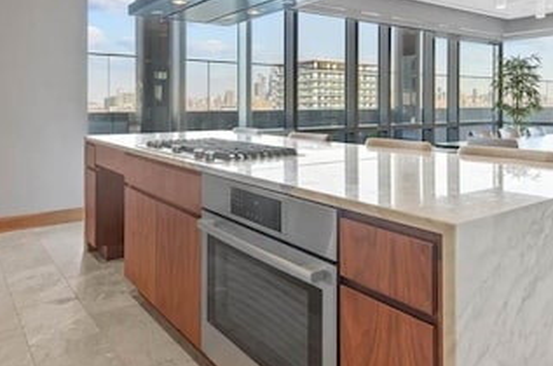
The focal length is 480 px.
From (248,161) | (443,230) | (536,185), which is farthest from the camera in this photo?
(248,161)

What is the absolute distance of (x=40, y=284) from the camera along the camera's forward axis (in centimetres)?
293

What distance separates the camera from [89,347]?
2.24 metres

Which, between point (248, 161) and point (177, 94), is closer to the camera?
point (248, 161)

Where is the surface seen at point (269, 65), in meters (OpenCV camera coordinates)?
(-0.10, -1.48, 5.88)

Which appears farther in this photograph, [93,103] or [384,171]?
[93,103]

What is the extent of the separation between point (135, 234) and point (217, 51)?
10.7ft

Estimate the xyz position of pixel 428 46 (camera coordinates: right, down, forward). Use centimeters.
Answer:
(243, -225, 777)

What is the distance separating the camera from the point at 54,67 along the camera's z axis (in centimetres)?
408

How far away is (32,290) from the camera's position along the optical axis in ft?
9.35

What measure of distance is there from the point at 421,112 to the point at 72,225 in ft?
18.7

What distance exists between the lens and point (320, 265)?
4.39 feet

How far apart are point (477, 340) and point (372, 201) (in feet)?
1.20

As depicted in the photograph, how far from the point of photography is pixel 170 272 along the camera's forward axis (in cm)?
223

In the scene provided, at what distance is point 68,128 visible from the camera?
423cm

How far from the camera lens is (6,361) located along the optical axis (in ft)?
6.93

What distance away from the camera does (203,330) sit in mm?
2010

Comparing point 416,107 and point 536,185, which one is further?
point 416,107

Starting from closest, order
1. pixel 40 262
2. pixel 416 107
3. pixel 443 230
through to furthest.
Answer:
pixel 443 230 → pixel 40 262 → pixel 416 107

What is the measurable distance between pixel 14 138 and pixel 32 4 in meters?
1.16

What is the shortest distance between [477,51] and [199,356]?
8.33 meters

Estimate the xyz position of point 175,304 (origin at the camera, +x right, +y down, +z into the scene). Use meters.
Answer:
(-0.46, 0.53, 2.22)

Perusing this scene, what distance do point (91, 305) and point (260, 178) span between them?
162cm
